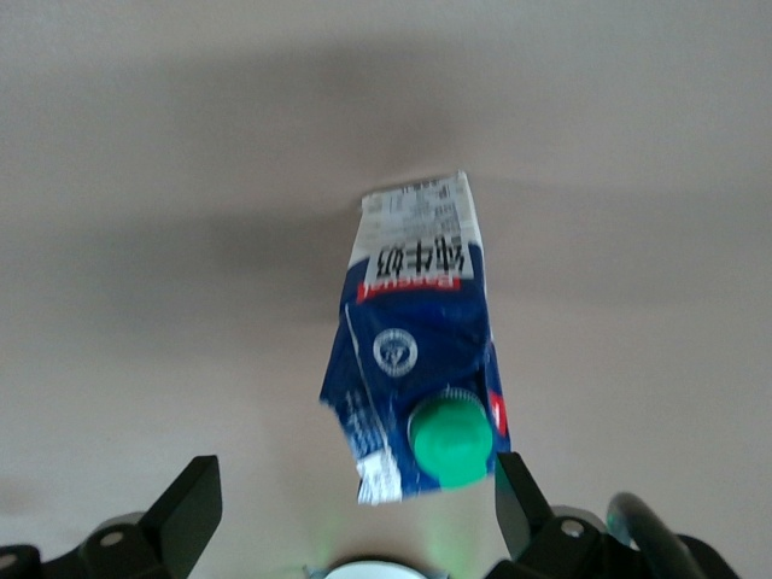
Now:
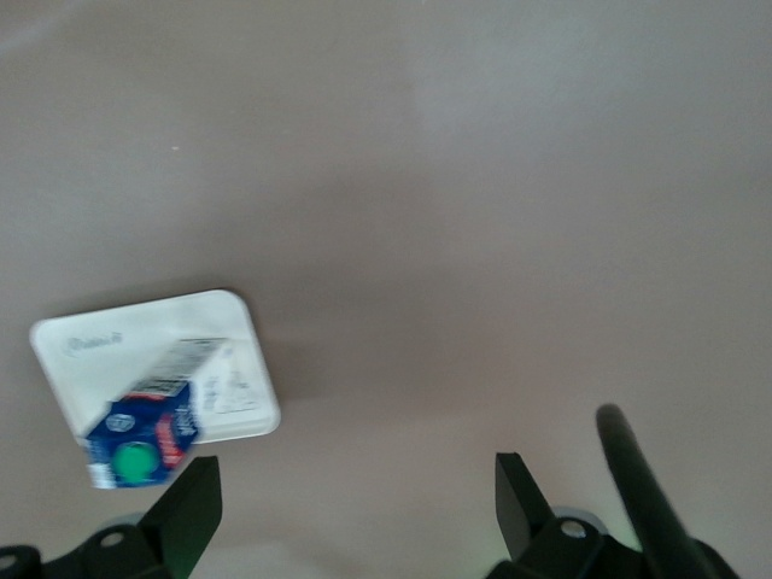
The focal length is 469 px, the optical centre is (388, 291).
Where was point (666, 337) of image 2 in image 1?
[527, 358]
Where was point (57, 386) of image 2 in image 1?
out of view
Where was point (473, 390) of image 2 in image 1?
[252, 385]
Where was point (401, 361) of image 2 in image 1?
[144, 334]
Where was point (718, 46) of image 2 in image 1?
out of view
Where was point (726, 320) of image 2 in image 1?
[615, 349]
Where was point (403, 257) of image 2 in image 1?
[125, 182]
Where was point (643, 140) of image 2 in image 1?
[537, 36]
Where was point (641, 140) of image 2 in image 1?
[532, 35]
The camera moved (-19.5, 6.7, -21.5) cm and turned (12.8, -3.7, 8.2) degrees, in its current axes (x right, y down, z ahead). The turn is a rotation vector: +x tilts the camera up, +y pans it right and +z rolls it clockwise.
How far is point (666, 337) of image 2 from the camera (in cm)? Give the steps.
Match in image 1: (527, 358)
Lens distortion: small
Corrected for the turn = (527, 358) rotated by (-12.8, 3.7, -8.2) degrees = (586, 448)
Disparity in y = 448 − 337 = 111 px
Pixels from centre = 448 − 291 = 157 px
Depth = (focal length × move down − pixels from centre × move ahead) / disparity = (469 × 6.7 − 157 × (-21.5)) / 111 = (3142.3 − (-3375.5)) / 111 = 6517.8 / 111 = 58.7 cm
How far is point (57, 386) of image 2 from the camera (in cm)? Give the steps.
Match in image 1: out of view, so can't triangulate
Depth by eye ≈ 65.8 cm
